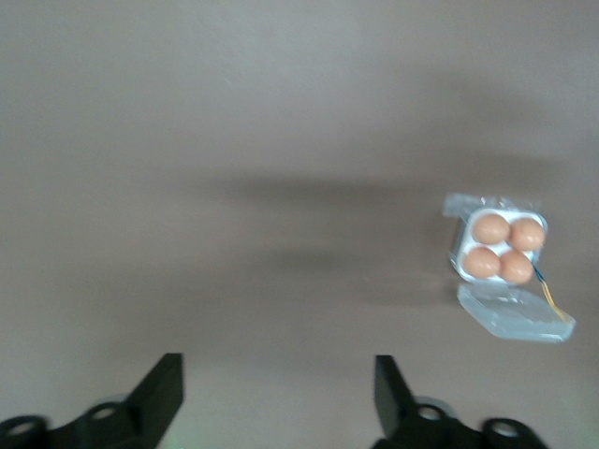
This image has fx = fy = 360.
The lid seen at (506, 304) is the target; the vertical direction the egg seen at (491, 228) needs to travel in the image is down.
The sideways direction that takes the gripper away from the egg seen at (491, 228) is left.
The correct sideways move for the gripper to avoid the lid seen at (506, 304) is to the left.
